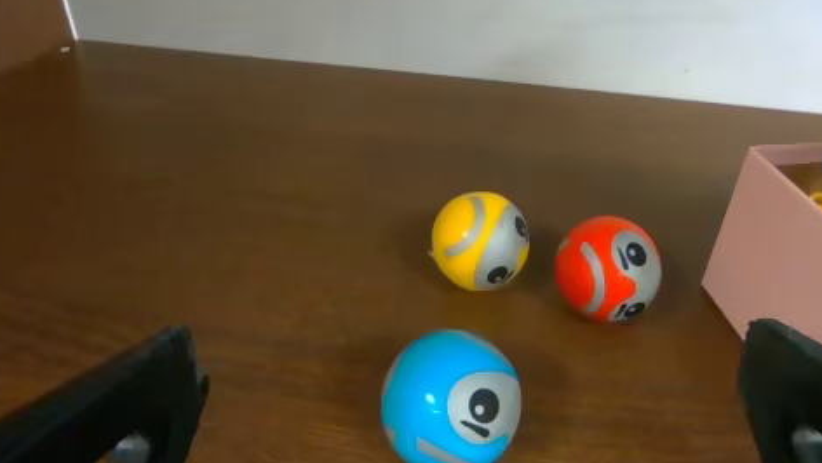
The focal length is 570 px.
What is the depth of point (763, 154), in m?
0.32
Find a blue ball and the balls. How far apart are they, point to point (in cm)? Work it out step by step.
Blue ball: pixel (451, 394), depth ≈ 21.8 cm
Balls: pixel (474, 437), depth ≈ 21.6 cm
Offset across the image ≈ 1.8 cm
Depth offset = 21.8 - 21.6 = 0.2 cm
Distance = √(offset across the image² + depth offset²) = √(1.8² + 0.2²) = 1.8 cm
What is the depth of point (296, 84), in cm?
60.5
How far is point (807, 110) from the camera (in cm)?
61.3
